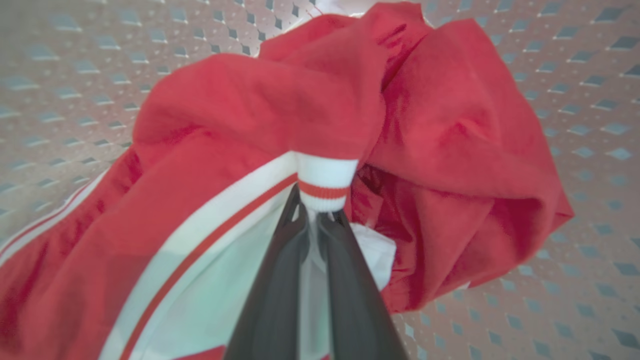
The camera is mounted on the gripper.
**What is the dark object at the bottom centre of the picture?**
The gripper's fingers

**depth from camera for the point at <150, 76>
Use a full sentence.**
The picture puts the point at <150, 76> at a depth of 10.7 centimetres.

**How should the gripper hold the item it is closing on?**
Pinch the soft fabric firmly and lift it slowly so it doesn't slip or snag.

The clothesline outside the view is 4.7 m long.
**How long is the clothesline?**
4.7 m

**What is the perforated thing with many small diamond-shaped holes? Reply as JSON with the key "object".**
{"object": "perforated surface, like the inside of a basket"}

